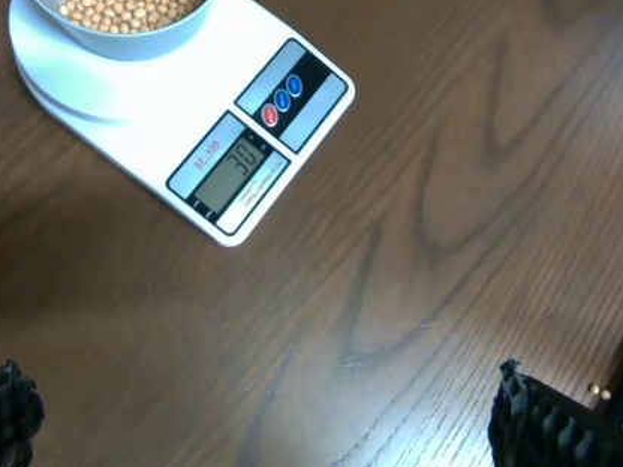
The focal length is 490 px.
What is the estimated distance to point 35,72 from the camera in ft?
0.922

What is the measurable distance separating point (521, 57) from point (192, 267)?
0.312 m

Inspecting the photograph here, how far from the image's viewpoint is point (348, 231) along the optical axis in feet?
1.129

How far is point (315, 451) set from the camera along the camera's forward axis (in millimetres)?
309

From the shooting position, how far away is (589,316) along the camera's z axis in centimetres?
36.9

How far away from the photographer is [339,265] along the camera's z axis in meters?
0.338

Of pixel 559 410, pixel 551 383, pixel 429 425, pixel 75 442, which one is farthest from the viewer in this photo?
pixel 551 383

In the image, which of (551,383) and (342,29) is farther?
(342,29)

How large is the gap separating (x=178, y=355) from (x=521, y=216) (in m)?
0.266

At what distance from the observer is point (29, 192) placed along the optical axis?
304 millimetres

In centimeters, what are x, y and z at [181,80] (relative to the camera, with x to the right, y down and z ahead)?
(-8.5, -10.0, 30.9)

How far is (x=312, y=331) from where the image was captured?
1.064 feet

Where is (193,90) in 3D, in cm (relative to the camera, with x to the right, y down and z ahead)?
(-7.8, -9.5, 31.7)

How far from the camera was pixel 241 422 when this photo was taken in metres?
0.303

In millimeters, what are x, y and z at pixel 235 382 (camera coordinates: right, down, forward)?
(-49, 95, 307)

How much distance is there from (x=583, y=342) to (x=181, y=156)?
0.309 meters

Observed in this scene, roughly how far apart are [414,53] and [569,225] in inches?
6.95

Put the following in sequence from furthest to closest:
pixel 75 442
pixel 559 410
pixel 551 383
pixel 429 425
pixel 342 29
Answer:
pixel 342 29 → pixel 551 383 → pixel 429 425 → pixel 75 442 → pixel 559 410

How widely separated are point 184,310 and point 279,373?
0.073 meters

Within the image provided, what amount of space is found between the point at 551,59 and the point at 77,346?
42.1cm

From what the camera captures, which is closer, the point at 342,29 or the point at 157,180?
the point at 157,180

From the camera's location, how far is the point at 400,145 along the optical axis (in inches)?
14.46
